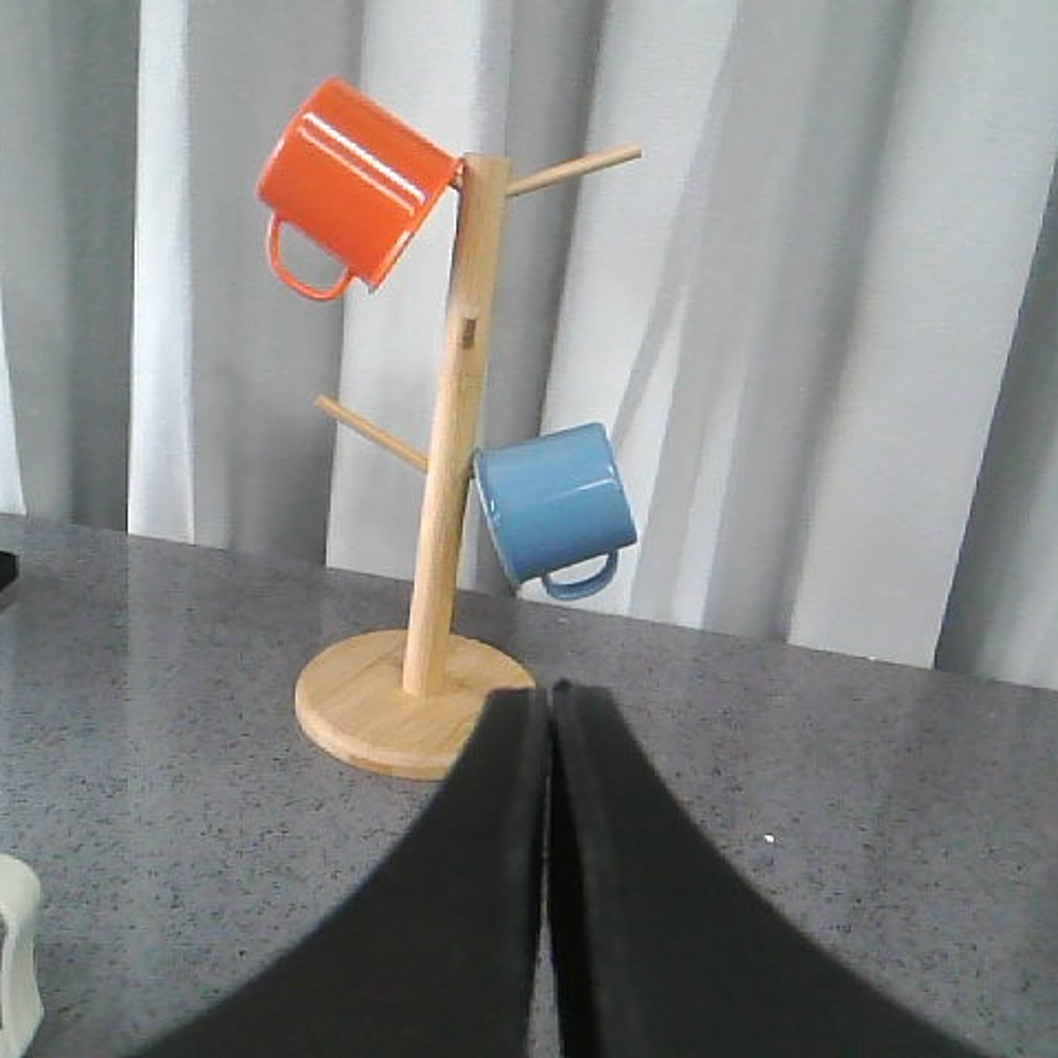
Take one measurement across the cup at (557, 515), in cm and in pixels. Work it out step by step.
True size: about 6.7 cm
Endpoints: (493, 535), (624, 496)
Size in the image = sqrt((624 - 493)^2 + (535 - 496)^2) = 137 px
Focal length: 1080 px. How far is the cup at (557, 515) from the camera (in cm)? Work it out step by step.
Depth = focal length * true size / size in the image = 1080 * 6.7 / 137 = 52.8 cm
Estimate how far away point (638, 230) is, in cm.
62.2
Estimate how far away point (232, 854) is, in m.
0.460
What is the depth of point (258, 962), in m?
0.409
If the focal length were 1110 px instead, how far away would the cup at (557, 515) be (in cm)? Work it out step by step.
Depth = focal length * true size / size in the image = 1110 * 6.7 / 137 = 54.3 cm
